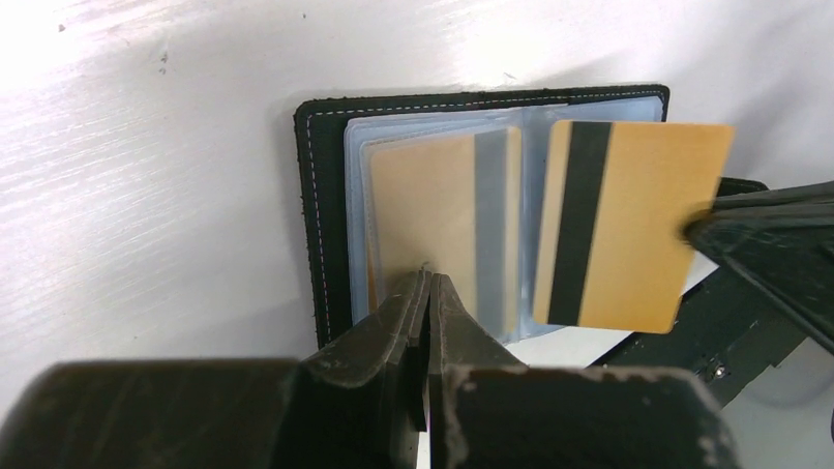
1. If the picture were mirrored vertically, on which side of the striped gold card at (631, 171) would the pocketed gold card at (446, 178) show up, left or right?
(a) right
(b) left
(b)
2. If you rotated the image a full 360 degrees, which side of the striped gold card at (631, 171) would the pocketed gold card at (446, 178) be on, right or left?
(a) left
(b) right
(a)
